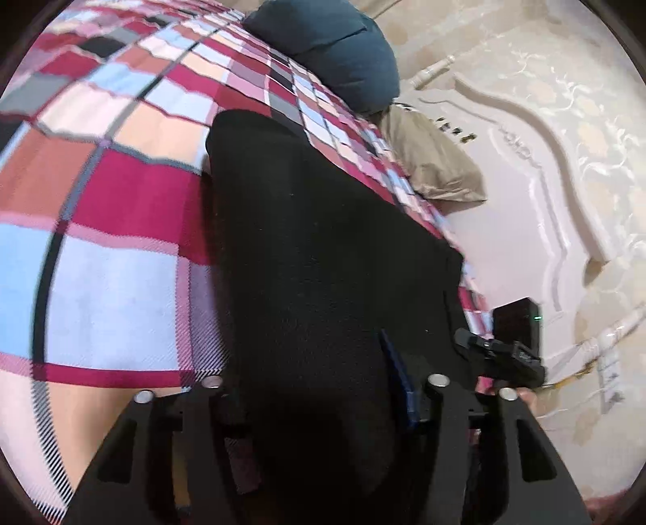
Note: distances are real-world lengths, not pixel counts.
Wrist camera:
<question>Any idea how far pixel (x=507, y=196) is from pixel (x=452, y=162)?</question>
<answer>0.251 m</answer>
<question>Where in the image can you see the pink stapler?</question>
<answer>Can't see any pink stapler</answer>
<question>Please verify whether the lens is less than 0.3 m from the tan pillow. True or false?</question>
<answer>False</answer>
